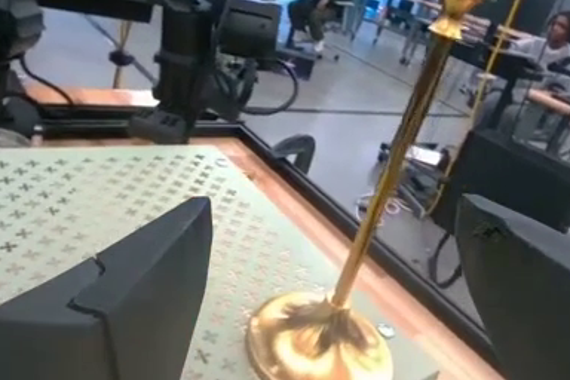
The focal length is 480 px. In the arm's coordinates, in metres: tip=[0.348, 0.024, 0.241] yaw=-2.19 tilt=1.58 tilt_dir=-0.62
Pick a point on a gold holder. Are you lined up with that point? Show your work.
Gold holder: pixel (319, 354)
Going straight down, the gripper lands: below the image
Offset right in the image ≈ 0.028 m
Offset up in the image ≈ 0.061 m
Image right, in the arm's axes = (cos(yaw), sin(yaw)) = (cos(-2.19), sin(-2.19)) = (-0.580, -0.814)
Image up, in the arm's axes = (-sin(yaw), cos(yaw)) = (0.814, -0.580)
Move = offset right × image right + offset up × image up = 0.028 × (-0.580, -0.814) + 0.061 × (0.814, -0.580) = (0.033, -0.058) m
Target = tip + move = (0.348, 0.024) + (0.033, -0.058) = (0.381, -0.034) m
Distance to move = √(0.033² + (-0.058)²) = 0.067 m
Lined up (within 0.02 m)? 0.067 ≥ 0.02, so no
